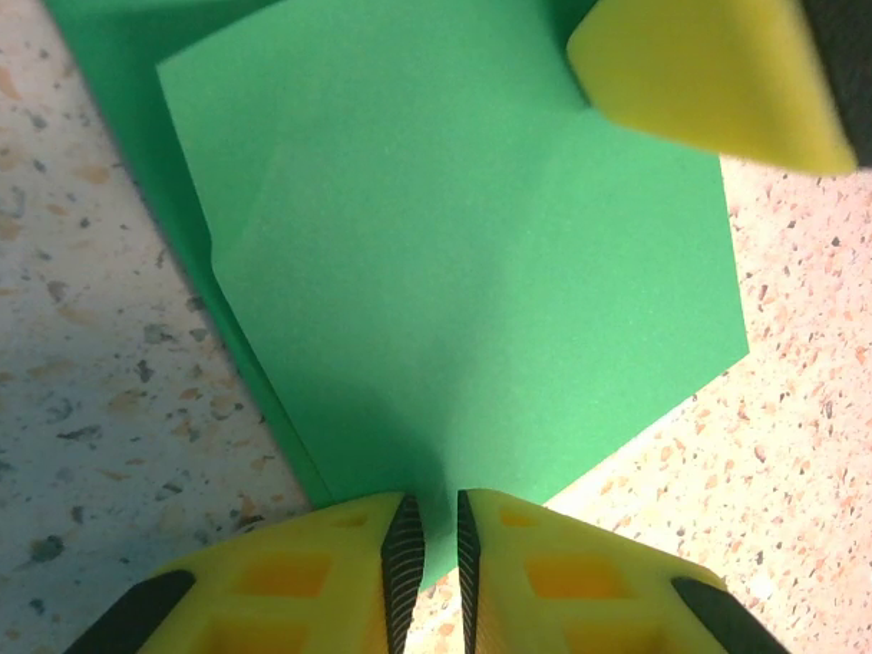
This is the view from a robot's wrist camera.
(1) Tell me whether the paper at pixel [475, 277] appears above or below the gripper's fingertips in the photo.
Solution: above
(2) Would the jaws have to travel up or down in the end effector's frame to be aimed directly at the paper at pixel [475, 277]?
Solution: up
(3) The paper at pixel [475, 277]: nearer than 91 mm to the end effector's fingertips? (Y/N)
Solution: Y
